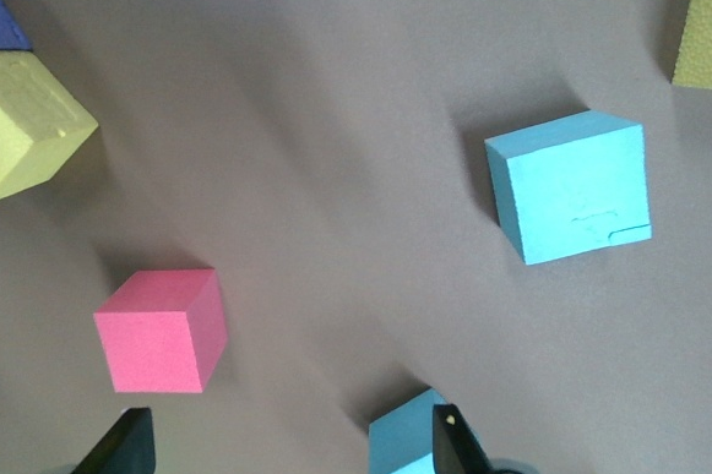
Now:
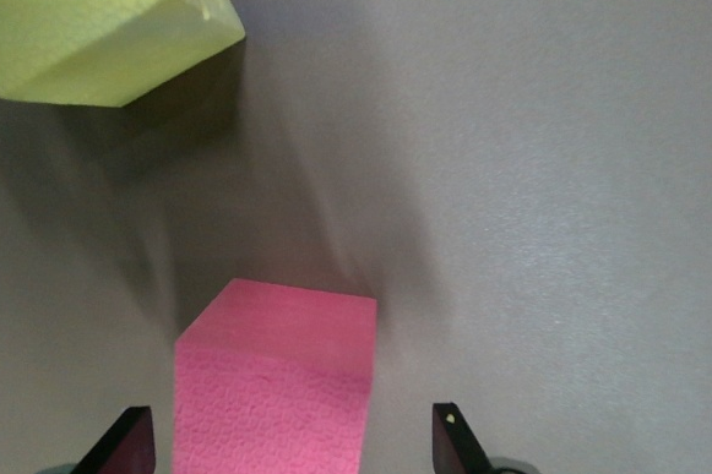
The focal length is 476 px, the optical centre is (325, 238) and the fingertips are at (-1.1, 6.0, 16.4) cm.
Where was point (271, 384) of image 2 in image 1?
[143, 324]
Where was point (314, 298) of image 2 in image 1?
[173, 275]
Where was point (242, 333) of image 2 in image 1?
[130, 302]
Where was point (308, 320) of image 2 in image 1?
[167, 289]
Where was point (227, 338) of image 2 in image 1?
[121, 306]
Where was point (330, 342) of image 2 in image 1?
[171, 298]
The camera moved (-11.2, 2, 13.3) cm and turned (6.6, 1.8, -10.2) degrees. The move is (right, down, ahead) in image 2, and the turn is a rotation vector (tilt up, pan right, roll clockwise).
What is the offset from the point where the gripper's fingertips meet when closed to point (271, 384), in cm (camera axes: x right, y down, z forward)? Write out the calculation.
Same point in image 1: (143, 324)
Lens distortion: small
Corrected for the turn = (143, 324) rotated by (-6.6, -1.8, 10.2) degrees = (103, 347)
Disparity in x = 103 - 271 = -168 px
Pixels from centre = 103 - 325 = -222 px
Depth = (focal length * move right - pixels from centre * move ahead) / disparity = (476 * (-11.2) - (-222) * 13.3) / (-168) = (-5331.2 - (-2952.6)) / (-168) = -2378.6 / (-168) = 14.2 cm
Right of the camera = (x - centre x) * depth / focal length = (271 - 325) * 14.2 / 476 = -1.6 cm
Down from the camera = (y - centre y) * depth / focal length = (384 - 238) * 14.2 / 476 = 4.4 cm
From the fingertips = (right, down, depth) - fingertips = (-1.6, 4.4, 14.2) - (-1.1, 6.0, 16.4) = (-0.5, -1.6, -2.2) cm
Is that point where the fingertips would close? no
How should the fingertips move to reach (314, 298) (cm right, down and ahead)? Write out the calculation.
Same point in image 1: (173, 275)
Lens distortion: small
Corrected for the turn = (173, 275) rotated by (-6.6, -1.8, 10.2) degrees = (145, 302)
Disparity in x = 145 - 314 = -169 px
Pixels from centre = 145 - 325 = -180 px
Depth = (focal length * move right - pixels from centre * move ahead) / disparity = (476 * (-11.2) - (-180) * 13.3) / (-169) = (-5331.2 - (-2394)) / (-169) = -2937.2 / (-169) = 17.4 cm
Right of the camera = (x - centre x) * depth / focal length = (314 - 325) * 17.4 / 476 = -0.4 cm
Down from the camera = (y - centre y) * depth / focal length = (298 - 238) * 17.4 / 476 = 2.2 cm
From the fingertips = (right, down, depth) - fingertips = (-0.4, 2.2, 17.4) - (-1.1, 6.0, 16.4) = (0.7, -3.8, 1.0) cm
Is that point where the fingertips would close? no
